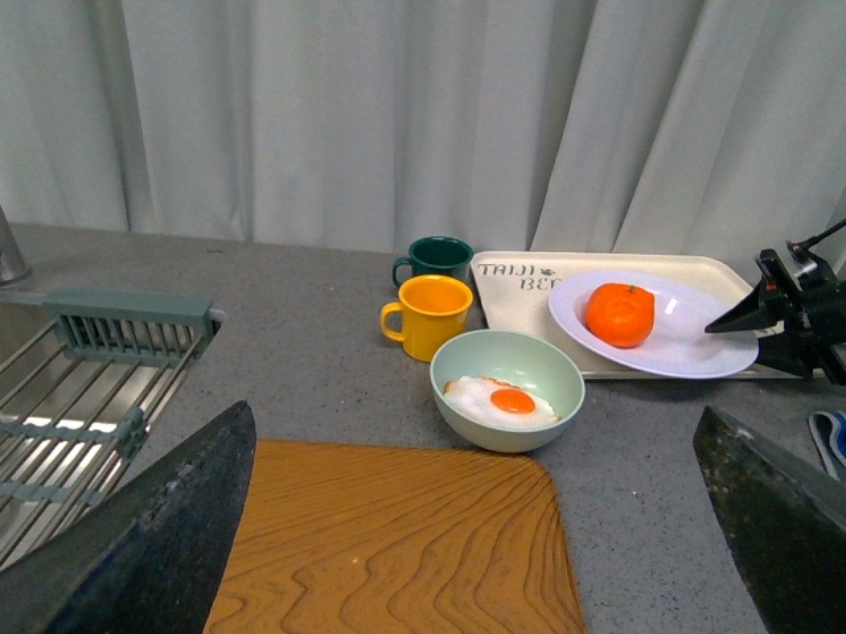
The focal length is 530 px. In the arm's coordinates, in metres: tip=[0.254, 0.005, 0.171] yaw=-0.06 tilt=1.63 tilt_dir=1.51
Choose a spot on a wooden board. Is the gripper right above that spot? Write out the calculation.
Wooden board: at (384, 540)
Going straight down, the gripper lands: below the picture
Gap right in the picture ≈ -0.030 m
Gap up in the picture ≈ 0.180 m
Picture right, in the arm's axes = (cos(yaw), sin(yaw)) = (cos(-0.06), sin(-0.06)) = (0.998, -0.060)
Picture up, in the arm's axes = (-sin(yaw), cos(yaw)) = (0.060, 0.998)
Move = gap right × picture right + gap up × picture up = -0.030 × (0.998, -0.060) + 0.180 × (0.060, 0.998) = (-0.019, 0.181) m
Target = tip + move = (0.254, 0.005) + (-0.019, 0.181) = (0.235, 0.186) m
Distance to move = √((-0.019)² + 0.181²) = 0.182 m
Lined up (within 0.02 m)? 0.182 ≥ 0.02, so no
